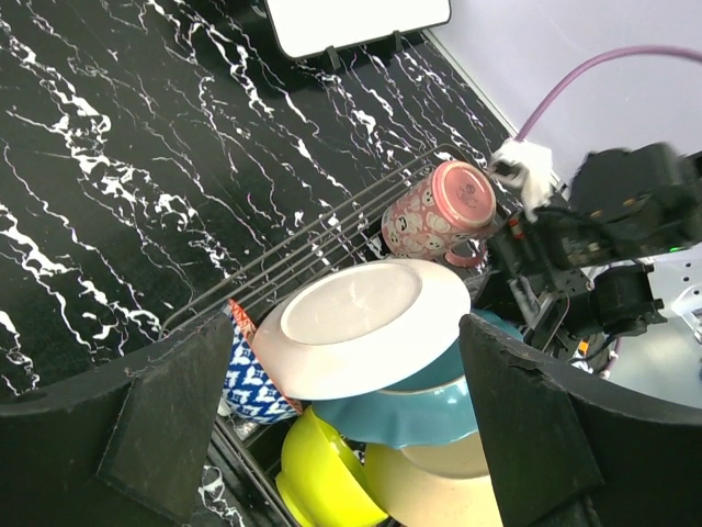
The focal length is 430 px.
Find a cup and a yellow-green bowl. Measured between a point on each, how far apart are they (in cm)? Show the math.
Cup: at (446, 209), depth ≈ 45.2 cm
Yellow-green bowl: at (323, 485), depth ≈ 32.0 cm
Gap across the image ≈ 25.7 cm
Depth gap = 45.2 - 32.0 = 13.2 cm
Total distance = √(gap across the image² + depth gap²) = √(25.7² + 13.2²) = 28.9 cm
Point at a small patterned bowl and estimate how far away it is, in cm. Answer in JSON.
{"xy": [252, 395], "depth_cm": 32.1}
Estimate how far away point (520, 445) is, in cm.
9.6
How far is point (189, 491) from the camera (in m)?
0.110
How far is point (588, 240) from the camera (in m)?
0.379
